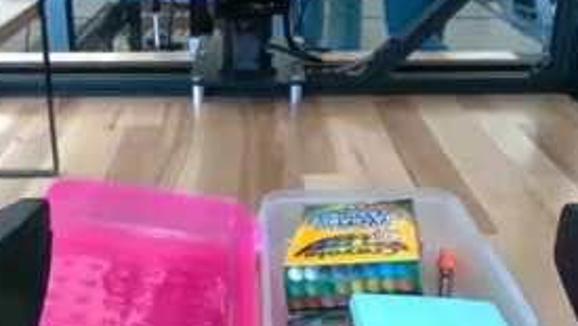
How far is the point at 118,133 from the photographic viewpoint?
0.632 metres

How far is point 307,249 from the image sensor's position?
375 mm

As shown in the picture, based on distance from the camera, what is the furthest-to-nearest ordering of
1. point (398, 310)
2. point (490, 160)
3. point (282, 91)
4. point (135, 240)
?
1. point (282, 91)
2. point (490, 160)
3. point (135, 240)
4. point (398, 310)

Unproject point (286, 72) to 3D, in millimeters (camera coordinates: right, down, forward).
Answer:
(-3, -99, 740)

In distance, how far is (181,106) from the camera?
0.703 meters

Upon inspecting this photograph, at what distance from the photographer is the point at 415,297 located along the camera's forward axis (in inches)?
13.64

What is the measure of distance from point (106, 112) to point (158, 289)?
1.098 feet

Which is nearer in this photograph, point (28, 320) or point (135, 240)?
point (28, 320)

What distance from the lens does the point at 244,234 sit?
0.436m

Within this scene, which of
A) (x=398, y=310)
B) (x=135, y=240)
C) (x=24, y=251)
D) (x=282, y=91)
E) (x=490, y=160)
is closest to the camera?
(x=24, y=251)

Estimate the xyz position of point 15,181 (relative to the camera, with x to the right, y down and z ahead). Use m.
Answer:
(-0.217, 0.015, 0.532)

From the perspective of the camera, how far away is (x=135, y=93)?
736 millimetres

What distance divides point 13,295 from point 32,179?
47.6 centimetres

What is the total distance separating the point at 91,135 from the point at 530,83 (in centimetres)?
47.7

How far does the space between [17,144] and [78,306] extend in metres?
0.283

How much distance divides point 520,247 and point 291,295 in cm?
18.4

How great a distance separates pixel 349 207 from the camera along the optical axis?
425mm

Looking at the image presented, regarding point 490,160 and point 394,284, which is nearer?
point 394,284

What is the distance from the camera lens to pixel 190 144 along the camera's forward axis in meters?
0.614

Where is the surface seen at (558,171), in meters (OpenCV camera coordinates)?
(0.221, 0.006, 0.573)

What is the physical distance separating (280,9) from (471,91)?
23.2 cm

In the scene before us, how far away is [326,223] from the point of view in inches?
15.77

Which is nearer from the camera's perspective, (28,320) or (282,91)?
(28,320)
